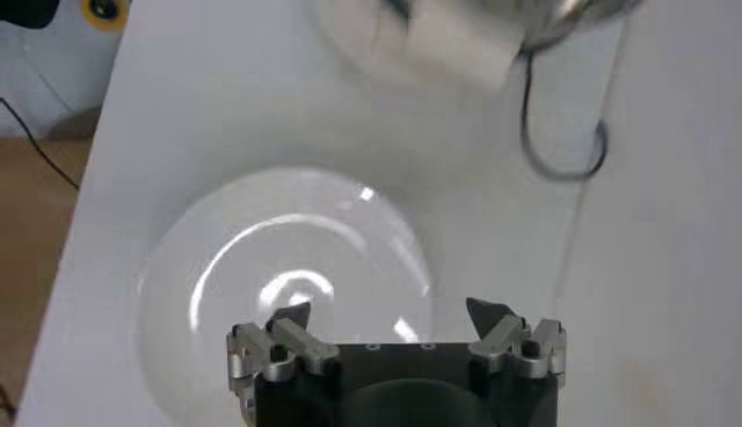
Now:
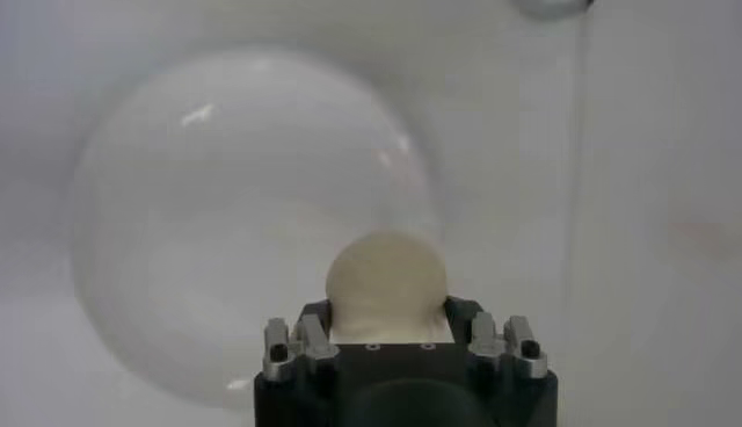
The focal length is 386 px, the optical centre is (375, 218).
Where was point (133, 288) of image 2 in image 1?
[188, 322]
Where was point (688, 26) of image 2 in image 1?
[705, 192]
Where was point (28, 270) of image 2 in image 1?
[107, 290]
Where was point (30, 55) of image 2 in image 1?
[154, 115]
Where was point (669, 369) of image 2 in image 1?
out of view
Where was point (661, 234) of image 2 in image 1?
[648, 368]
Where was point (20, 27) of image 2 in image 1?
[153, 92]
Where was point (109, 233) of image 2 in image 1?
[179, 272]
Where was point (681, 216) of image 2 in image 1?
[668, 357]
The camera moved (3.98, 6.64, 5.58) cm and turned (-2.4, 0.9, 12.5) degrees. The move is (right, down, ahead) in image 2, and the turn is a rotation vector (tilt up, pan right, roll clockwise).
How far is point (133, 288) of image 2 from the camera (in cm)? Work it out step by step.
Same point in image 1: (188, 322)
Lens distortion: small
With the camera's turn undone = (188, 322) rotated by (2.4, -0.9, -12.5) degrees = (208, 344)
Shift in x = 208 − 133 = 75 px
Pixels from centre = 208 − 375 = -167 px
Depth = (focal length × move right − pixels from centre × move ahead) / shift = (386 × 3.98 − (-167) × 5.58) / 75 = (1536.28 − (-931.86)) / 75 = 2468.14 / 75 = 32.9 cm
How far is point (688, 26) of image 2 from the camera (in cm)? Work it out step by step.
Same point in image 1: (705, 192)
Lens distortion: small
With the camera's turn undone = (705, 192) rotated by (2.4, -0.9, -12.5) degrees = (682, 106)
Shift in y = 106 − 26 = 80 px
Pixels from centre = 106 − 218 = -112 px
Depth = (focal length × move down − pixels from centre × move ahead) / shift = (386 × 6.64 − (-112) × 5.58) / 80 = (2563.04 − (-624.96)) / 80 = 3188 / 80 = 39.9 cm
